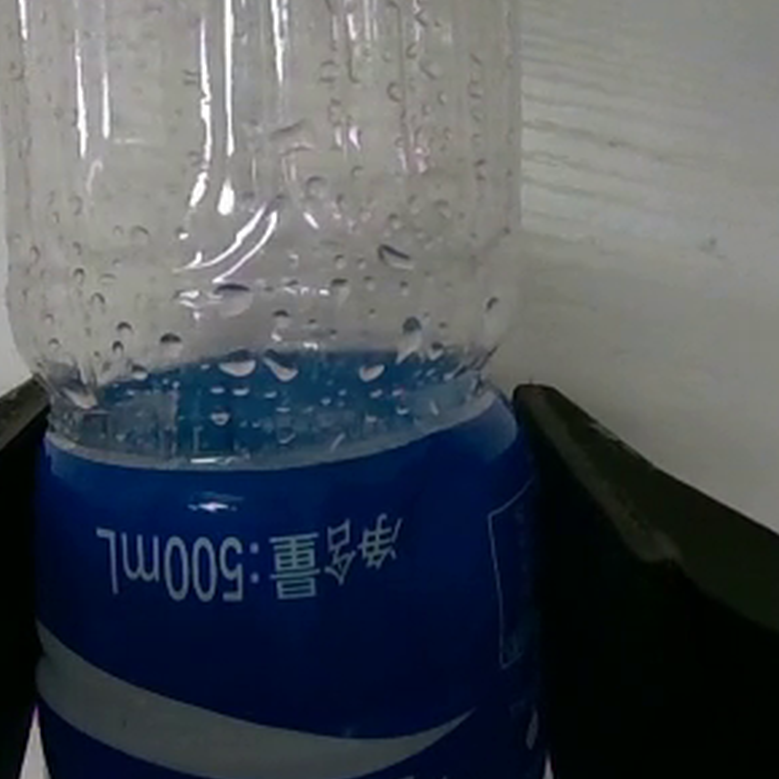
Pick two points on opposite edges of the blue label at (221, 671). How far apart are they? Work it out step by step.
Actual size ≈ 5.2 cm
Endpoints: (40, 679), (536, 659)
Size in pixels = √((536 − 40)² + (679 − 659)²) = 496 px
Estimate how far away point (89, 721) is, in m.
0.103
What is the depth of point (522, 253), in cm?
17.6
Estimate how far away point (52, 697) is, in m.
0.108
